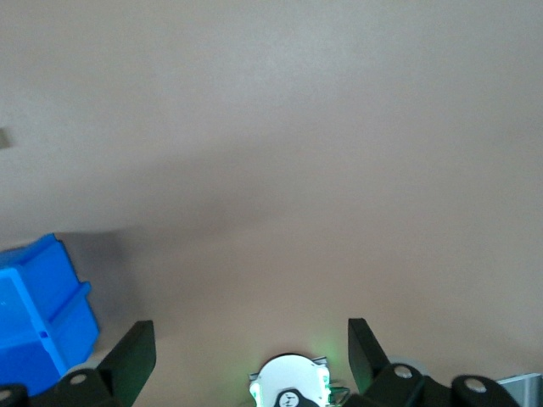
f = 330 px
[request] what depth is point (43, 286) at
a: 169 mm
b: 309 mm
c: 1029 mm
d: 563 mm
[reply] d
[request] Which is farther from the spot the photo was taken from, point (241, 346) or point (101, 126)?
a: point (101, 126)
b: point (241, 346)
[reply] b
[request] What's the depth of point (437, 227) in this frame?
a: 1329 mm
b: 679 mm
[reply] b
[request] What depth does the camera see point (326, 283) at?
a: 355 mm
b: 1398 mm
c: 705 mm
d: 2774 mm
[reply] c
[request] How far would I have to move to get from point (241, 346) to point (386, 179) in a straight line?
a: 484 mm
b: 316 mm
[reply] a
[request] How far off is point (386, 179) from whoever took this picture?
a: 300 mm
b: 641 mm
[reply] b
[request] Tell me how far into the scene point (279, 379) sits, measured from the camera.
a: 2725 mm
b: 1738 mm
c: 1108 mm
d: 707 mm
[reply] d
